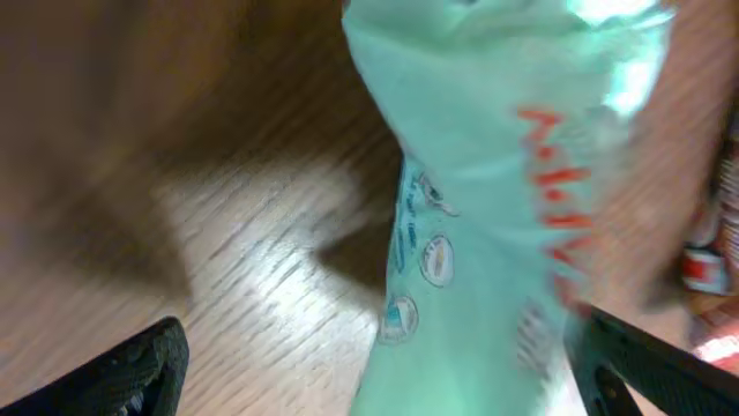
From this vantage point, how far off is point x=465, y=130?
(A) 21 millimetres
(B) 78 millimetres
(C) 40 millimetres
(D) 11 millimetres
(B) 78 millimetres
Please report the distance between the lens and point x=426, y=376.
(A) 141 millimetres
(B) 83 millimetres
(B) 83 millimetres
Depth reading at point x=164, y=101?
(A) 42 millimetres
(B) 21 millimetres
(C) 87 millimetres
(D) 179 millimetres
(C) 87 millimetres
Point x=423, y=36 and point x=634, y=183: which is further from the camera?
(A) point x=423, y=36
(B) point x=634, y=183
(B) point x=634, y=183
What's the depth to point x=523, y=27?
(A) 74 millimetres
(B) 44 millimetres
(A) 74 millimetres
